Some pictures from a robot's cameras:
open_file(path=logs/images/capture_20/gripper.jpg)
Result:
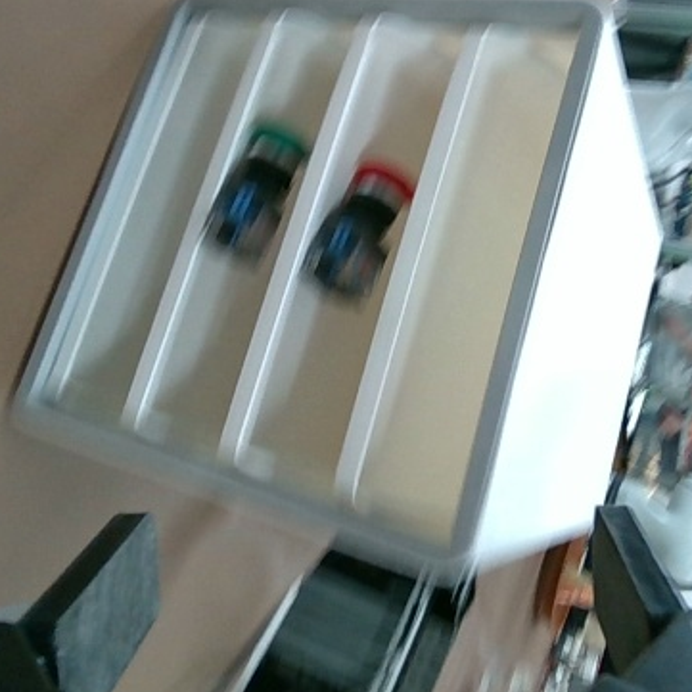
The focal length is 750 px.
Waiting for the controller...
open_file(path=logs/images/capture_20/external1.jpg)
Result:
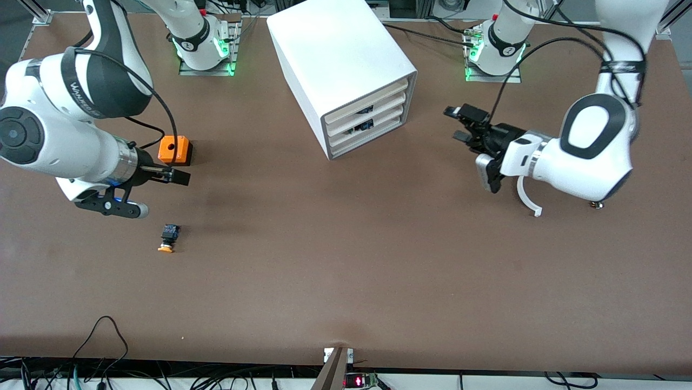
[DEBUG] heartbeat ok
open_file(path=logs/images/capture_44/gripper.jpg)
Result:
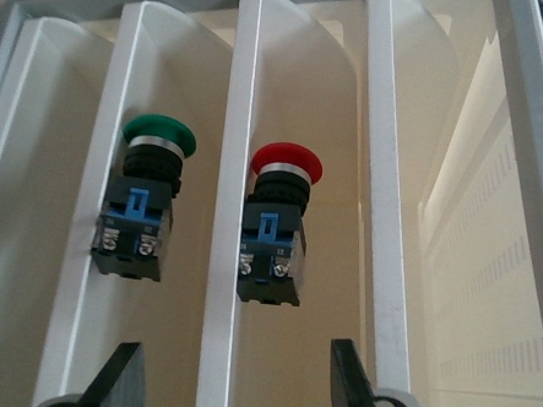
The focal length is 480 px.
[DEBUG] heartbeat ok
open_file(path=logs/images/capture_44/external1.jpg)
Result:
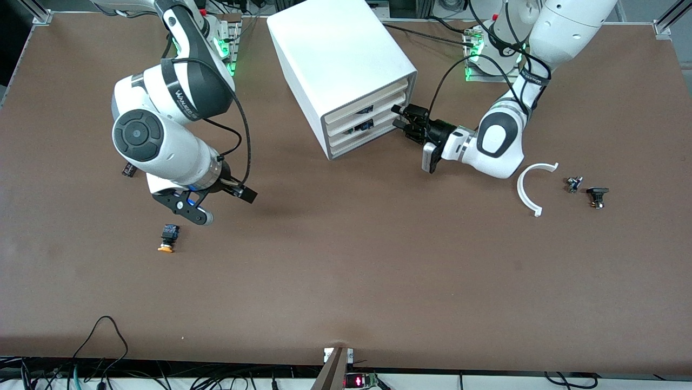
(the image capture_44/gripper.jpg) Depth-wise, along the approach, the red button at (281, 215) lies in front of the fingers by 0.053 meters.
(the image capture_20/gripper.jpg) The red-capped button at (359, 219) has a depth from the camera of 0.411 meters.
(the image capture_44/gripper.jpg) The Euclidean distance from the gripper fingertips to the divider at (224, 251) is 0.046 meters.
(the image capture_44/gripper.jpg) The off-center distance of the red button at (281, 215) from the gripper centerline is 0.016 meters to the right.
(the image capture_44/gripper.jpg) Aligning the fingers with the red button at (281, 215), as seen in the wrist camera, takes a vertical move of 0.043 meters up.
